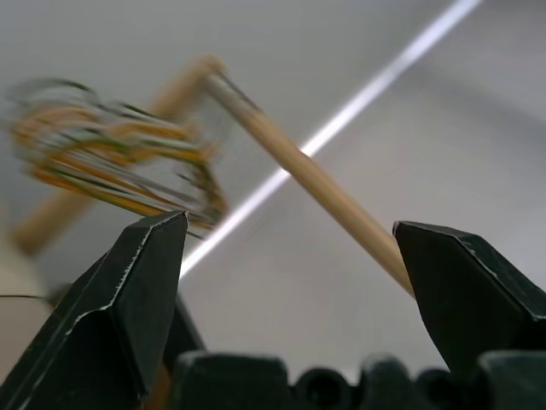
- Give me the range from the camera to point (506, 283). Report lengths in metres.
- 0.06m.
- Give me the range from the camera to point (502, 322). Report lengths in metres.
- 0.06m.
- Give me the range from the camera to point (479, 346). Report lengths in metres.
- 0.07m.
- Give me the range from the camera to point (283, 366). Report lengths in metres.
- 0.06m.
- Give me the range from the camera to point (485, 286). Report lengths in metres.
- 0.07m.
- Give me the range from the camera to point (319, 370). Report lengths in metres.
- 0.06m.
